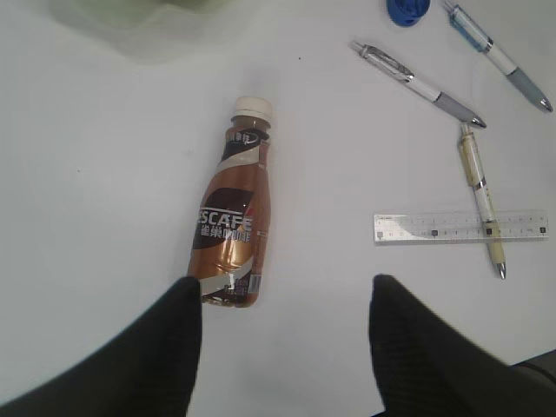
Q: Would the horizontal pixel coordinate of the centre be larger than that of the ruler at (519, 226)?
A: no
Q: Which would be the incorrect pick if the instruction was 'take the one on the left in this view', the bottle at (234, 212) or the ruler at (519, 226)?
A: the ruler
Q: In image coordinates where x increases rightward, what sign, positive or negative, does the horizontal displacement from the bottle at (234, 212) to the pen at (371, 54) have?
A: positive
